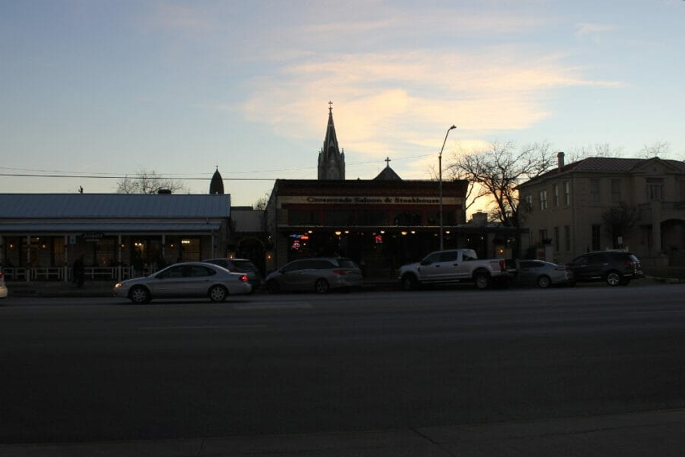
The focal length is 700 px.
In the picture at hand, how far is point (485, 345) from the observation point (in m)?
12.2

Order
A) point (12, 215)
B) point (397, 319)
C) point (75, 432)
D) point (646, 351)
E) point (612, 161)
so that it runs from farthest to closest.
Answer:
point (612, 161) > point (12, 215) > point (397, 319) > point (646, 351) > point (75, 432)

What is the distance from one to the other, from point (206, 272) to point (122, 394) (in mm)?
14694

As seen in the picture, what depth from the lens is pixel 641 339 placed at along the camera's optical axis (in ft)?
42.1

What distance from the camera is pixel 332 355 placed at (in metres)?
11.3

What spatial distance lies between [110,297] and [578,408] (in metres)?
24.4

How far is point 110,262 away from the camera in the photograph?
136 ft

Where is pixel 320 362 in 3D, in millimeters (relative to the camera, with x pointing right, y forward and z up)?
(-342, 10777, -2042)

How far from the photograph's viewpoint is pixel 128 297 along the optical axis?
2333 cm

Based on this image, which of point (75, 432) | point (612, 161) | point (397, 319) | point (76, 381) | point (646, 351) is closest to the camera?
point (75, 432)

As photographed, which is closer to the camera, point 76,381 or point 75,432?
point 75,432

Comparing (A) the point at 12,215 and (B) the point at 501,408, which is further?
(A) the point at 12,215

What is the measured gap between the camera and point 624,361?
1086cm

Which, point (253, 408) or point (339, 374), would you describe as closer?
point (253, 408)

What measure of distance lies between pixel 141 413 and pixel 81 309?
12.7 m

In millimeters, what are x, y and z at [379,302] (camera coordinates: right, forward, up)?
(1165, 21940, -2297)

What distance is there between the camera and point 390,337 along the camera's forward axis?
13.1 m

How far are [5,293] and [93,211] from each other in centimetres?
1878

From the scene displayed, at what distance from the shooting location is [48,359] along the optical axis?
1106 cm

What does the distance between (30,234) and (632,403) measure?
37563mm

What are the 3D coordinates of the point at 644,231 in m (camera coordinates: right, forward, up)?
(22.25, 51.92, -0.20)

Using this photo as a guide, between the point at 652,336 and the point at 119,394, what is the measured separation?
9633mm

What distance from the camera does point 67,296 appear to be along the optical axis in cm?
3059
